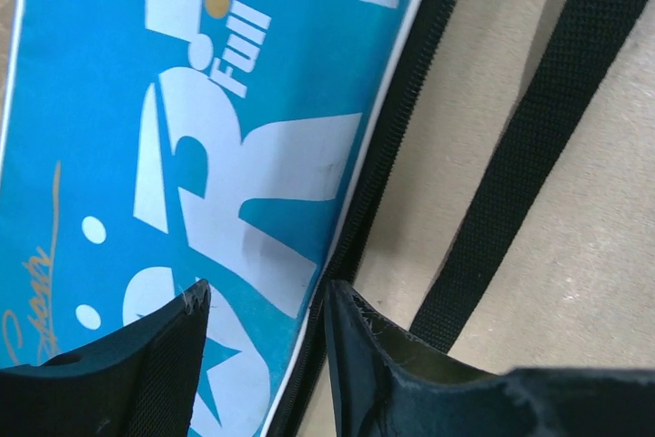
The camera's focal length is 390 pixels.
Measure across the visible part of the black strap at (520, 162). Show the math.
True size ≈ 1.9 cm
Endpoints: (496, 149), (546, 177)
Apparent size = √((546 - 496)² + (177 - 149)²) = 57 px
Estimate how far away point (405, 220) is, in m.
0.159
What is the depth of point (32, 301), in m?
0.237
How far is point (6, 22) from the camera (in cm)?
21.5
